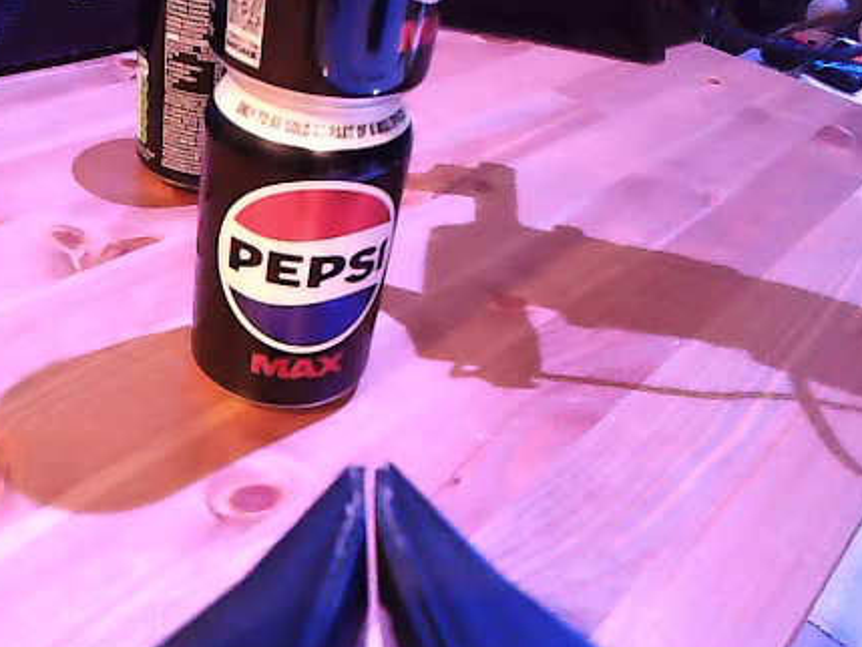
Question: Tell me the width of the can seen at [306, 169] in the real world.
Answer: Probably around 5.8 centimetres.

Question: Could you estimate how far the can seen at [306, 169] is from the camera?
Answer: It's roughly 25.1 centimetres from the lens.

